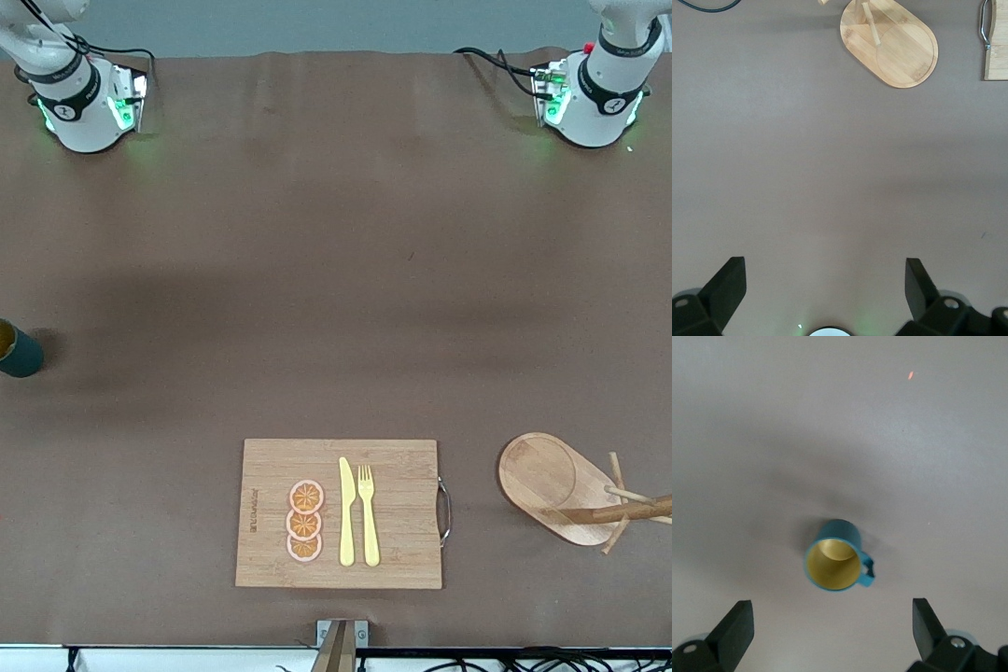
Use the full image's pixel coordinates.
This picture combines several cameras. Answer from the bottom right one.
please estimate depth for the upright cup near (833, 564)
It's 460 millimetres away.
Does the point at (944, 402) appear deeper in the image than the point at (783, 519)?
no
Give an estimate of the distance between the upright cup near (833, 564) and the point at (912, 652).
Around 231 millimetres.
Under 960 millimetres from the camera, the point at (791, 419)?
yes
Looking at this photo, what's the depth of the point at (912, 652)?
Its depth is about 498 millimetres.
